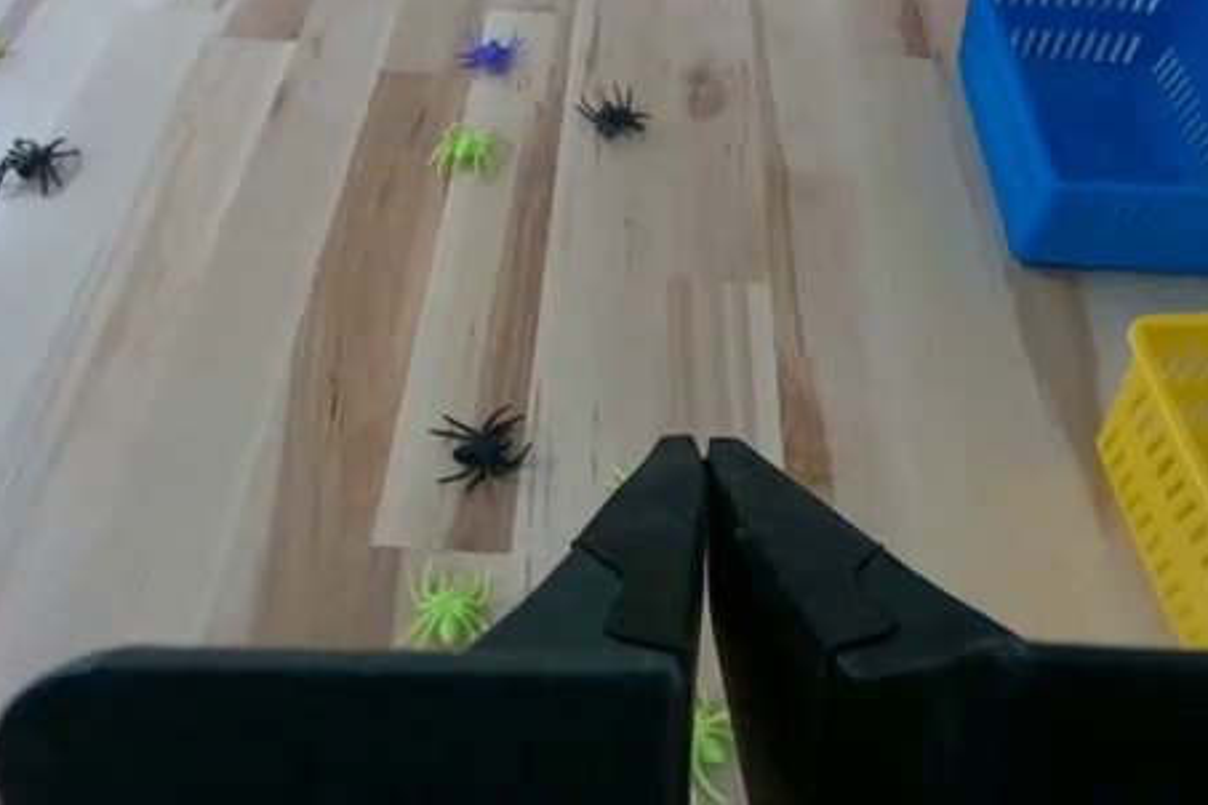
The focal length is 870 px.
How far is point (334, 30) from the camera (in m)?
0.423
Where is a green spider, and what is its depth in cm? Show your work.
Location: (449, 601)
Edge pixels: (414, 603), (483, 614)
Apparent span = √((483 − 414)² + (614 − 603)²) = 70 px
Real span ≈ 2.1 cm
Depth = focal length × real span / apparent span = 870 × 2.1 / 70 = 26.1 cm
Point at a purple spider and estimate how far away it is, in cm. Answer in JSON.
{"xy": [492, 54], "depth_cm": 41.5}
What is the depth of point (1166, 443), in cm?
24.8
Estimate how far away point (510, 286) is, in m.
0.334
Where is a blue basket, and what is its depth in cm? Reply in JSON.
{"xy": [1172, 163], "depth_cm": 38.0}
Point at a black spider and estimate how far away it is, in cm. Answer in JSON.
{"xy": [484, 457], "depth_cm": 29.2}
